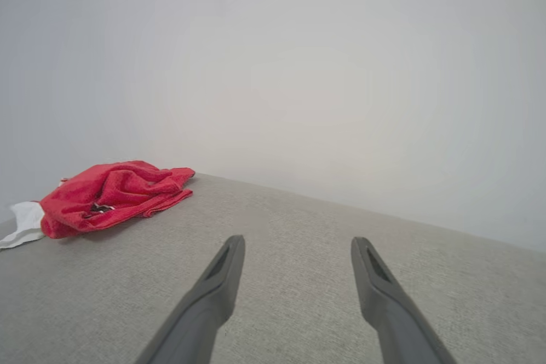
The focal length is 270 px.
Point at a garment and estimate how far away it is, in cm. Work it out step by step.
Pixel: (116, 192)
Endpoints: (43, 209), (190, 177)
Apparent size = √((190 - 43)² + (209 - 177)²) = 150 px
Real size ≈ 21.6 cm
Distance from the camera = focal length × real size / apparent size = 270 × 21.6 / 150 = 38.9 cm
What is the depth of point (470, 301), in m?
0.24
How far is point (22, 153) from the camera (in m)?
0.78
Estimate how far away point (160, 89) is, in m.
0.70
